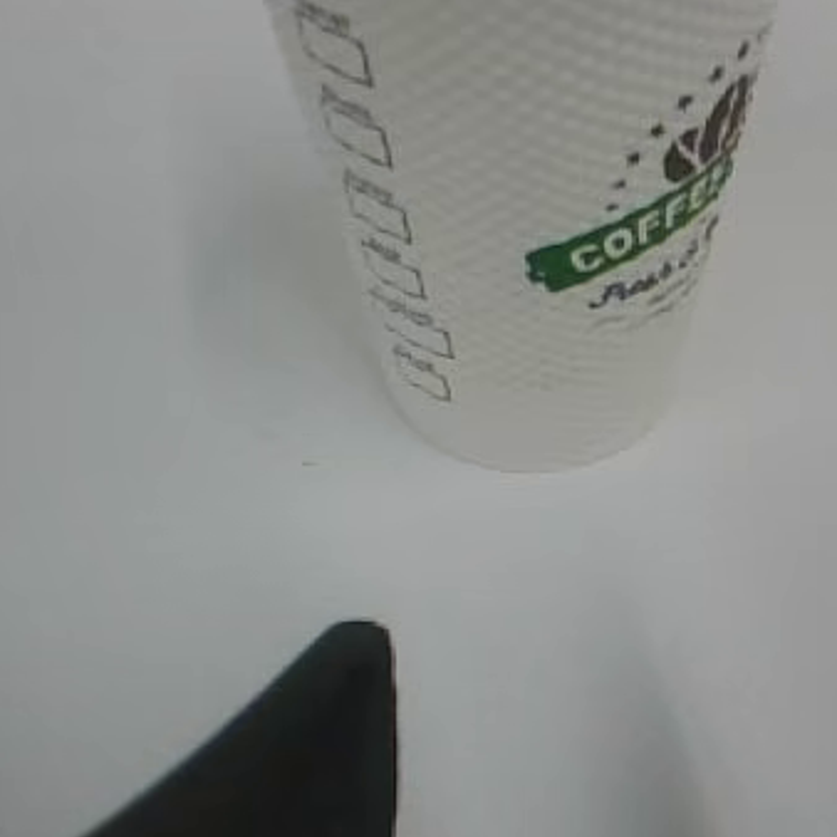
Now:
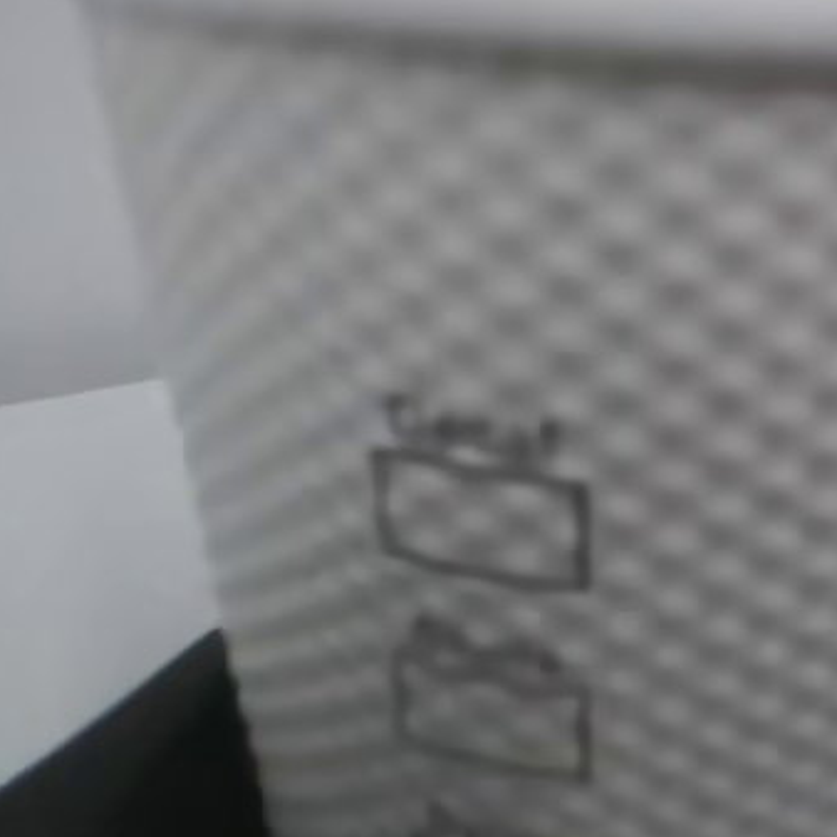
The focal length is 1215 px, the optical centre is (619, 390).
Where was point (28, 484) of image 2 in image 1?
out of view
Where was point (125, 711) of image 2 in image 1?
on the gripper
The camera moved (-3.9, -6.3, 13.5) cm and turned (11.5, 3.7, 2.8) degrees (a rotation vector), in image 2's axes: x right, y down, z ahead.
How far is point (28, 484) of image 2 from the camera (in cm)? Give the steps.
Match in image 1: out of view, so can't triangulate
Depth ≈ 21.7 cm
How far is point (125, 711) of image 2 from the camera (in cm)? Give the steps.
Match in image 1: it moves with the camera, so can't triangulate
Depth ≈ 9.9 cm
